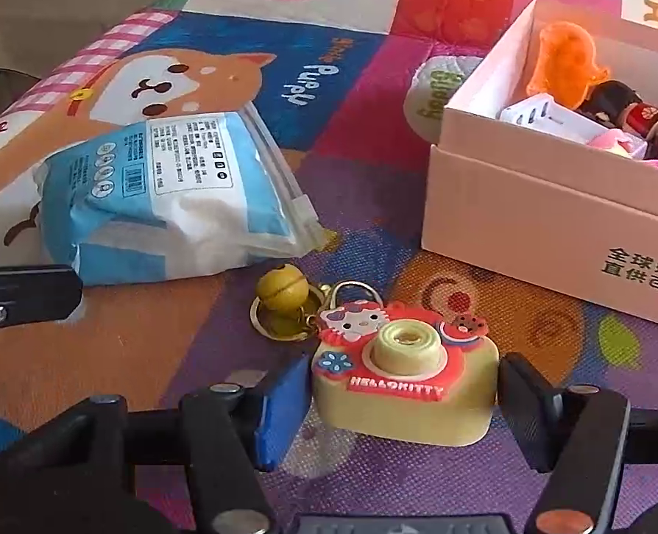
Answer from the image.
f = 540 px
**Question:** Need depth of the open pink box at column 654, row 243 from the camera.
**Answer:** Approximately 17.4 centimetres

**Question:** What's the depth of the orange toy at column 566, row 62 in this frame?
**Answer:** Approximately 30.6 centimetres

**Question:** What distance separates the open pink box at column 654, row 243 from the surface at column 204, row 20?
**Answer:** Approximately 41.8 centimetres

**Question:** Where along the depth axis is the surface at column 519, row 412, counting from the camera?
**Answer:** Approximately 10.7 centimetres

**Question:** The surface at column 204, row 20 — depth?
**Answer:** Approximately 44.9 centimetres

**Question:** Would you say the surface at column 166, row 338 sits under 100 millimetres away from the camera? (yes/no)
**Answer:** No

